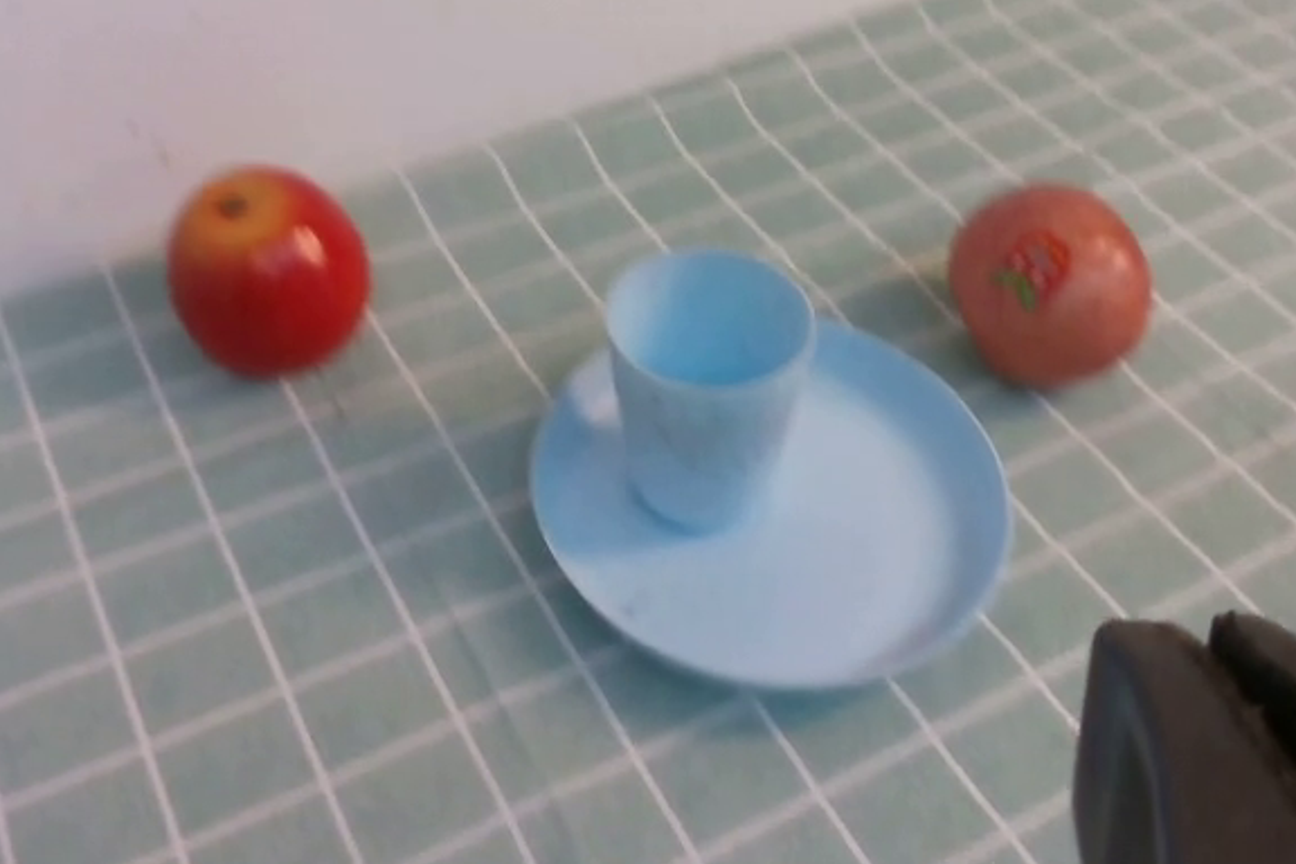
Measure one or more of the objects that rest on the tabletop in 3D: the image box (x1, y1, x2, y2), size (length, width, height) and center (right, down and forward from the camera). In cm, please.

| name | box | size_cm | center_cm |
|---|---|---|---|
| red apple | [169, 164, 371, 378] | [7.2, 5.3, 7.4] | [-15.1, -5.9, 56.1] |

